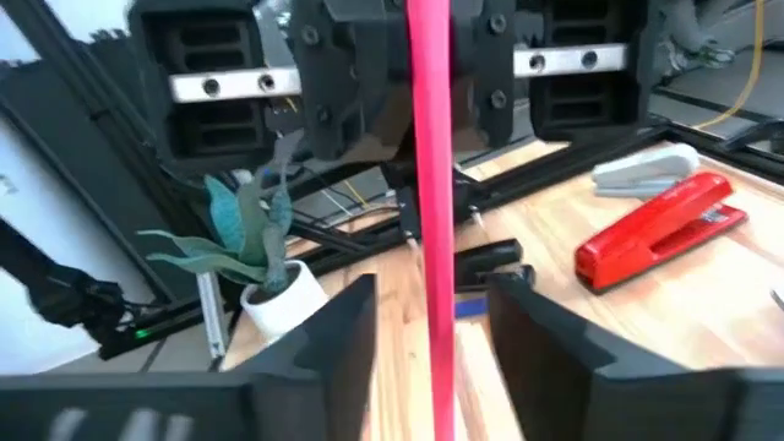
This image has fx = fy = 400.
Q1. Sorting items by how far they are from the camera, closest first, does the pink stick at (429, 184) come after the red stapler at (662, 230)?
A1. no

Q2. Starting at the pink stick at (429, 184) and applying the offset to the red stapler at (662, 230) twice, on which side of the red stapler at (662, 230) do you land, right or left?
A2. right

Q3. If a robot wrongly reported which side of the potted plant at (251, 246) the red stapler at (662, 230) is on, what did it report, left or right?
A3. left

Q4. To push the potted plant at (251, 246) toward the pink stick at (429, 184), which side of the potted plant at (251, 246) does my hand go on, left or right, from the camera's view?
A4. left

